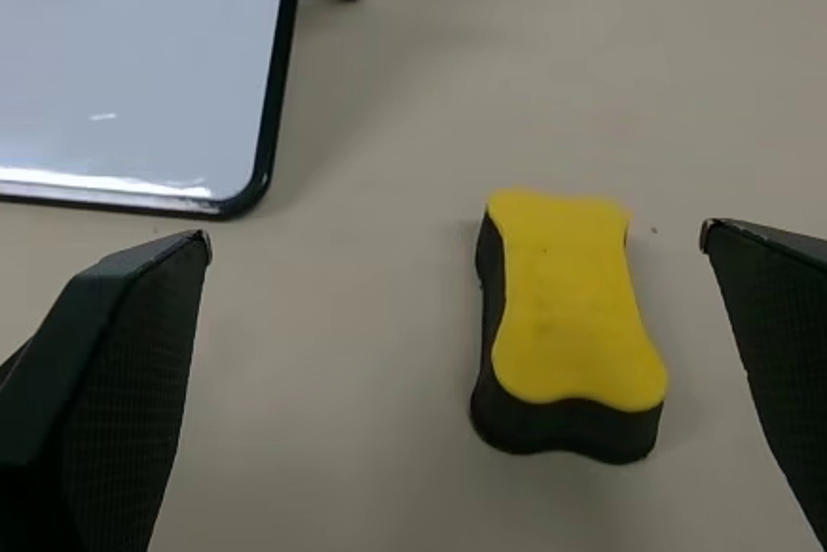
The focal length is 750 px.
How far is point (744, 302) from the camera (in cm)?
9.5
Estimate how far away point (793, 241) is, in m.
0.087
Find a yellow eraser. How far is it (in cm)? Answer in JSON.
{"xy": [573, 378], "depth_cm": 16.4}
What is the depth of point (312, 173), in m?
0.245
